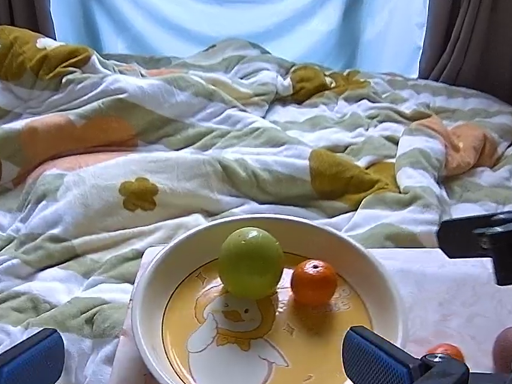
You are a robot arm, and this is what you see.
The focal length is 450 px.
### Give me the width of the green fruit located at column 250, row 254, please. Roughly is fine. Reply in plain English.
The width of the green fruit located at column 250, row 254 is 5 centimeters.

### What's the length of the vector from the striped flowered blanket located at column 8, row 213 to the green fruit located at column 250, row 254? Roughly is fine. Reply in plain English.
distance from the striped flowered blanket located at column 8, row 213 to the green fruit located at column 250, row 254 is roughly 58 centimeters

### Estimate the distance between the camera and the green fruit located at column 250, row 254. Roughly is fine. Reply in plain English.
The green fruit located at column 250, row 254 is at a depth of 32 centimeters.

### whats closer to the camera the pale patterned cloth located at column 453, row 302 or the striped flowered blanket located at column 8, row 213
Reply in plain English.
Weighing the pale patterned cloth located at column 453, row 302 against the striped flowered blanket located at column 8, row 213 for camera distance, the nearer is the pale patterned cloth.

